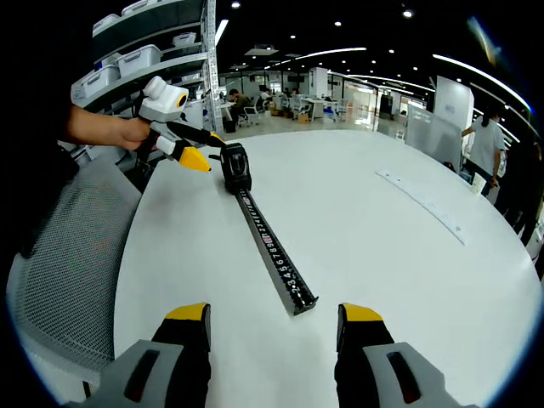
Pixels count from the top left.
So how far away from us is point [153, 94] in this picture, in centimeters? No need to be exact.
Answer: Its depth is about 18cm.
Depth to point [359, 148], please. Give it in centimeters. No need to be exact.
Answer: Maybe 55cm.
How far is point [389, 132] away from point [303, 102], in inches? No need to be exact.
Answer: Roughly 96in in a straight line.
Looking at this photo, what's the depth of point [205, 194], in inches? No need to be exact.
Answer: It's 13in away.
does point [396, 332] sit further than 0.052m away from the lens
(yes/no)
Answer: yes
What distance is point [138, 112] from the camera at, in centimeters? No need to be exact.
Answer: 19cm.
